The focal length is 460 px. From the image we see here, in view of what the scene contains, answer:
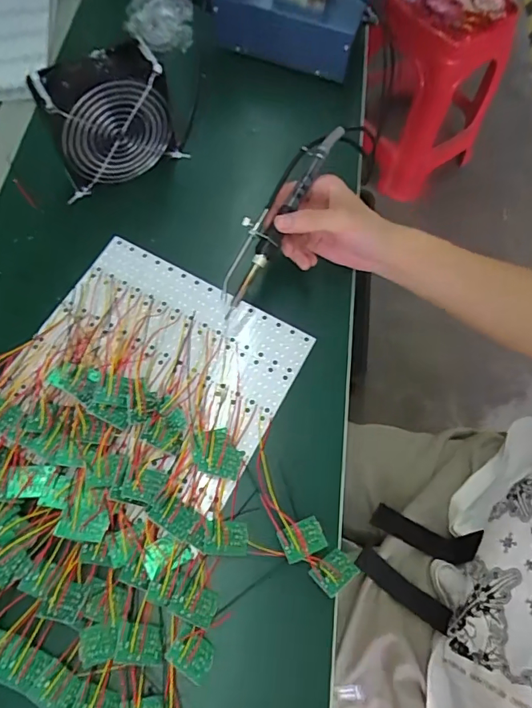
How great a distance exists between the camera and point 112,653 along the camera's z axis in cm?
34.0

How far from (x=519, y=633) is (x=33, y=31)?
0.821m

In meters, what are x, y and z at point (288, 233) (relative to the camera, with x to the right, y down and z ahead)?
(0.021, -0.112, 0.427)

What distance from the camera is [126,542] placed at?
0.367 m

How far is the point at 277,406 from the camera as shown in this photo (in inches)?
17.05

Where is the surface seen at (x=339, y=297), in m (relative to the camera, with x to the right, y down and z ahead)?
(0.083, -0.063, 0.518)

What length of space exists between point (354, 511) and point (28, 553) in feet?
1.165

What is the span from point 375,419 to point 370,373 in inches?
5.10

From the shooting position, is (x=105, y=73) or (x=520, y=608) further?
(x=105, y=73)

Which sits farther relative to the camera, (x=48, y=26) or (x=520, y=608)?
(x=48, y=26)

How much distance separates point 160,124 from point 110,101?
55mm

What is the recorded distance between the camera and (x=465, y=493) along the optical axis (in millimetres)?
514

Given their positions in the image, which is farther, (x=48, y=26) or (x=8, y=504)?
(x=48, y=26)

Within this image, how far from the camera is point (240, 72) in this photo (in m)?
0.614

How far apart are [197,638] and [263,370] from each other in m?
0.228

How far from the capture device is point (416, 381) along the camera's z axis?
4.020 feet

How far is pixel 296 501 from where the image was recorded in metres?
0.417

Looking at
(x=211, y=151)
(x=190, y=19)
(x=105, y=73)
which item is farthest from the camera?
(x=190, y=19)

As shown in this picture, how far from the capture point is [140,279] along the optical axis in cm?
47.2

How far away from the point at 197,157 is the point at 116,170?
102 mm

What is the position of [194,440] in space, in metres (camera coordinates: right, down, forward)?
(-0.062, 0.076, 0.399)

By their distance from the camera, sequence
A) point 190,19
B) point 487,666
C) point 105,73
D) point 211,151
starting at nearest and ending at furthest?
point 487,666 < point 105,73 < point 211,151 < point 190,19

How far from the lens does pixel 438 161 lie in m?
1.578
